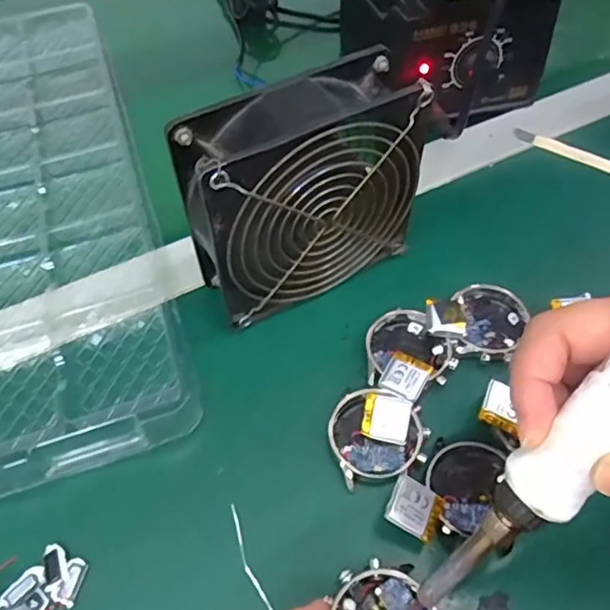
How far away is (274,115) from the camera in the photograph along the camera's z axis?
258 millimetres

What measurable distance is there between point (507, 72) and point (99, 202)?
1.029 ft

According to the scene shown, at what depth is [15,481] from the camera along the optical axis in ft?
0.875

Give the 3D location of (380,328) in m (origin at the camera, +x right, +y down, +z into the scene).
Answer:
(0.043, 0.014, 0.320)

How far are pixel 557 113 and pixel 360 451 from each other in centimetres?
34.0

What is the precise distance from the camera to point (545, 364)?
0.628 feet

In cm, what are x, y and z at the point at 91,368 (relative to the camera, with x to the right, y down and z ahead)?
(-11.5, 3.4, 30.5)

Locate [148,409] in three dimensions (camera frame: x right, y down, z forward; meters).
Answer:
(-0.079, 0.053, 0.287)

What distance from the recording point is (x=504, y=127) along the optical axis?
16.78 inches

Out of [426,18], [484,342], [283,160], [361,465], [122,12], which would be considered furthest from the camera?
[122,12]

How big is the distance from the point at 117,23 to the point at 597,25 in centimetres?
52.0

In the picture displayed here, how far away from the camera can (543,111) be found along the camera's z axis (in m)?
0.449

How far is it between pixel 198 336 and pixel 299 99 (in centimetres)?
14.2

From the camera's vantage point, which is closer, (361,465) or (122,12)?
(361,465)

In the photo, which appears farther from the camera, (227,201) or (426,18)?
(426,18)

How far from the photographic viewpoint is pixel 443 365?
300mm

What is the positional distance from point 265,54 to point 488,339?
0.392 metres

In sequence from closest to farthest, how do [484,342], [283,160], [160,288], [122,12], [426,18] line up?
[283,160], [484,342], [160,288], [426,18], [122,12]

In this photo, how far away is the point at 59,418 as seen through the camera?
0.932 ft

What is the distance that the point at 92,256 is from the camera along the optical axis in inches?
14.15

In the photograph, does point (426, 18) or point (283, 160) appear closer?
point (283, 160)

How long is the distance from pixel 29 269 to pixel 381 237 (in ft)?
0.722

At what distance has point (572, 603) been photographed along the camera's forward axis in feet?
0.805
